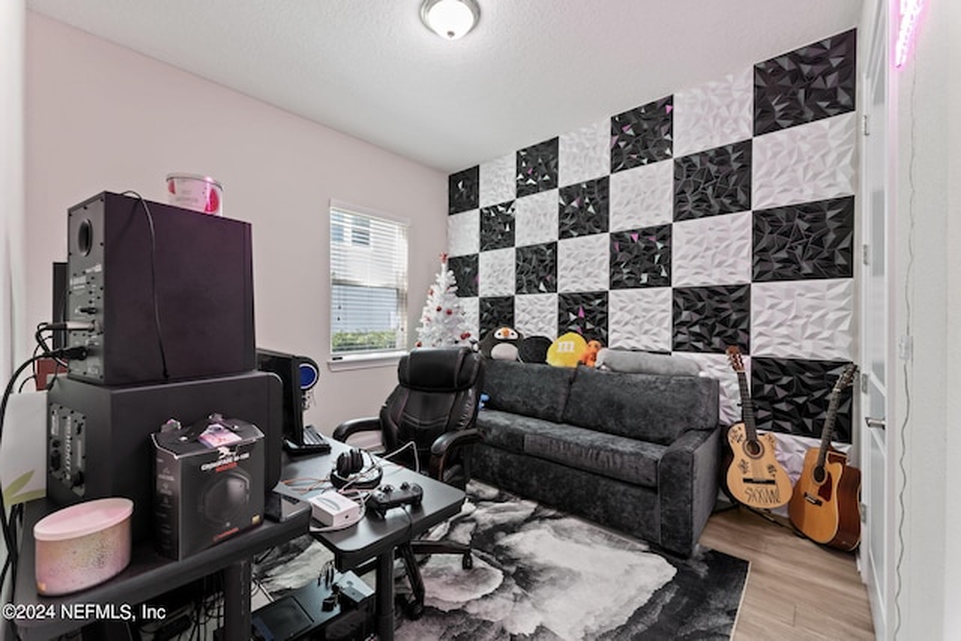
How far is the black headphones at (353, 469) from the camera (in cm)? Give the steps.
Endpoints: (330, 473), (383, 473)
True size ≈ 17.9 cm
Size in pixels = 383 - 330 = 53 px
Focal length ≈ 400 px
Distance = focal length * true size / size in pixels = 400 * 17.9 / 53 = 135.1 cm
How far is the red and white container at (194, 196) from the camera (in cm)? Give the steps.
Endpoints: (166, 187), (222, 197)
True size ≈ 15.6 cm
Size in pixels = sqrt((222 - 166)^2 + (197 - 187)^2) = 57 px
Distance = focal length * true size / size in pixels = 400 * 15.6 / 57 = 109.5 cm
